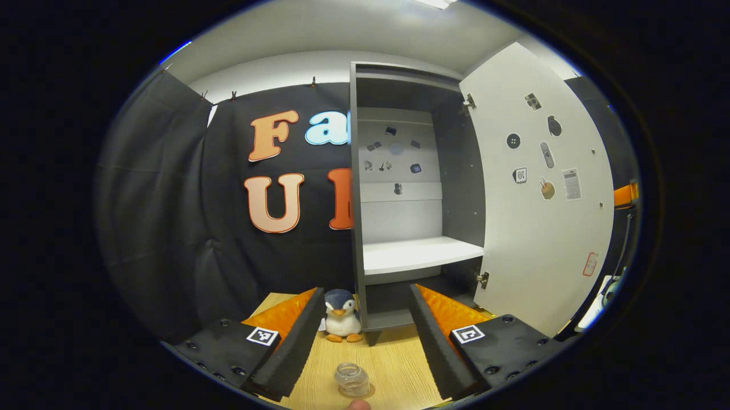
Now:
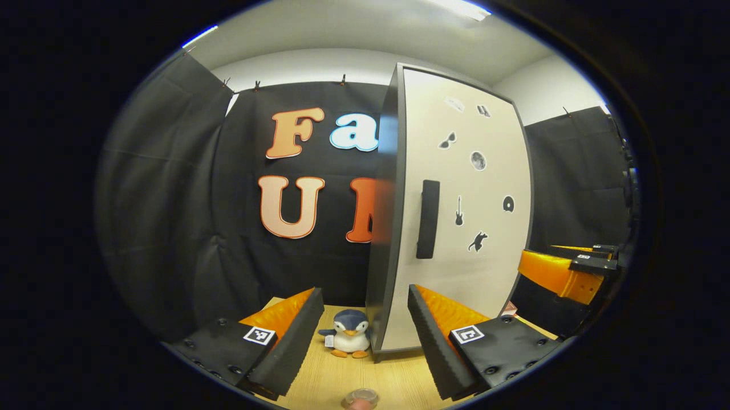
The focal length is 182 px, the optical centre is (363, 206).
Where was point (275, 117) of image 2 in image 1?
[253, 123]
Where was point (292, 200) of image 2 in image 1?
[276, 197]
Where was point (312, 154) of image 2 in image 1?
[290, 152]
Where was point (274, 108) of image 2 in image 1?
[252, 115]
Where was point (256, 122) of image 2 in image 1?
[236, 129]
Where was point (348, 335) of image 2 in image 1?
[337, 316]
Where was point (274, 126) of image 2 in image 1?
[253, 131]
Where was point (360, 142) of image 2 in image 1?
[333, 136]
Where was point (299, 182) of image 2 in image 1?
[280, 179]
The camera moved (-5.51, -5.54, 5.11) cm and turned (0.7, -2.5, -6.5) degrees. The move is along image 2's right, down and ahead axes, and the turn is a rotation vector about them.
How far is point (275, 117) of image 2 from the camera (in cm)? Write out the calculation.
In image 1: (253, 123)
Lens distortion: too large to triangulate
Estimated depth ≈ 78.1 cm
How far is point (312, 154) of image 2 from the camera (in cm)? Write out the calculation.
In image 1: (290, 152)
Lens distortion: too large to triangulate
Estimated depth ≈ 79.6 cm
